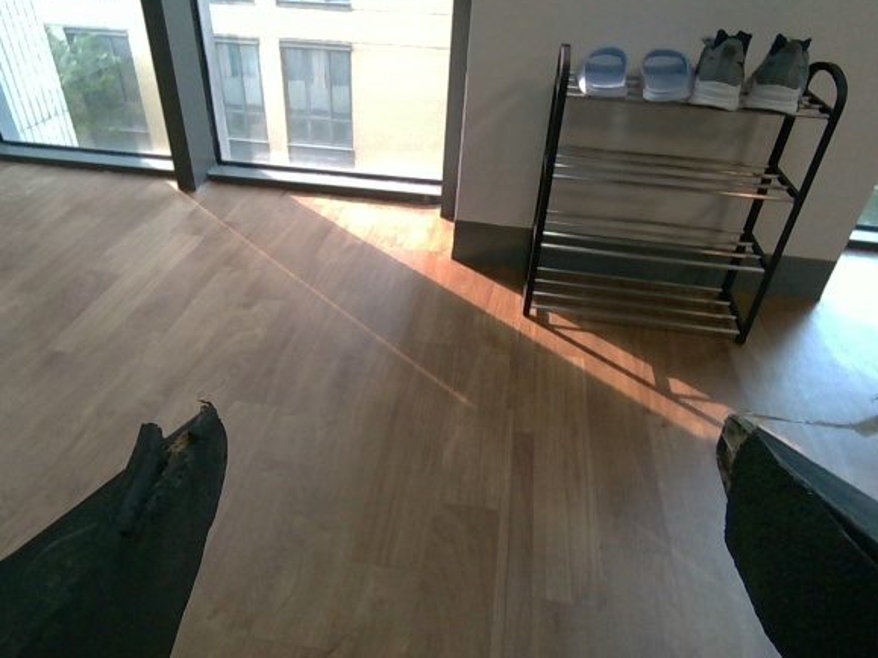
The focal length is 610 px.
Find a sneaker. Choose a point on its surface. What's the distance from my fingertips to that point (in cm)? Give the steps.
Where the fingertips would meet: pixel (465, 429), depth ≈ 10.2 cm
Sneaker: pixel (721, 67), depth ≈ 100.7 cm
Ahead = object depth - fingertip depth = 100.7 - 10.2 = 90.5 cm
Right of the fingertips ≈ 50.9 cm
Down from the fingertips ≈ -41.5 cm
Distance = √(ahead² + right² + down²) = √(90.5² + 50.9² + (-41.5)²) = 111.8 cm
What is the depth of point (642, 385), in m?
1.136
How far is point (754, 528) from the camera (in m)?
0.089
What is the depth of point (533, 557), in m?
0.850
